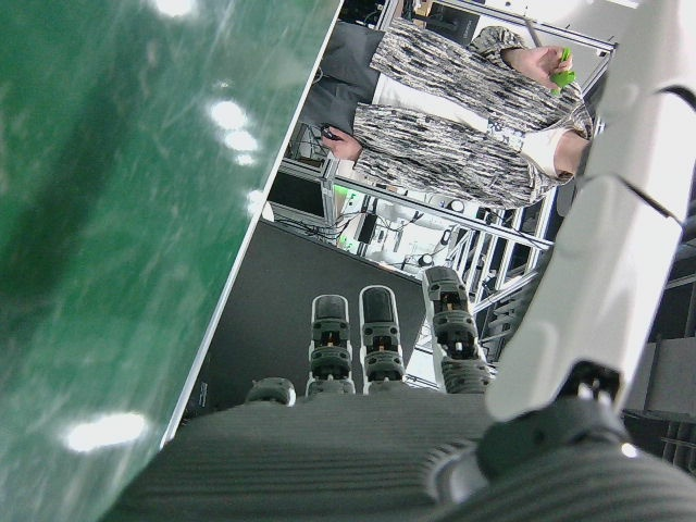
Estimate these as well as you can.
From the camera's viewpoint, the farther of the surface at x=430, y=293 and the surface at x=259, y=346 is the surface at x=259, y=346.
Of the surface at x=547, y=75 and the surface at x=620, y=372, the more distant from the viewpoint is the surface at x=547, y=75.
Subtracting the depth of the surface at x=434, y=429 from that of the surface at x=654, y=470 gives -2.5 centimetres.
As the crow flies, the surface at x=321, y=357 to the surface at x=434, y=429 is 12.1 centimetres.
